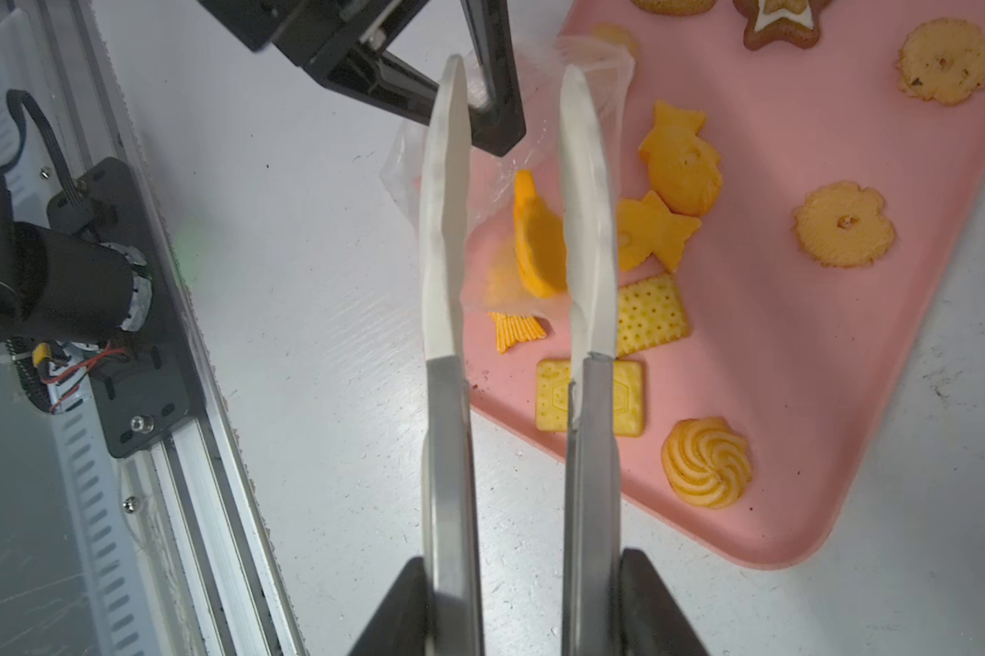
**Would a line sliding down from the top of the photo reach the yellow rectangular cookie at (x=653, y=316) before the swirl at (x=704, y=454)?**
yes

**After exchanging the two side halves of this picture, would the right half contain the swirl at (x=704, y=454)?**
no

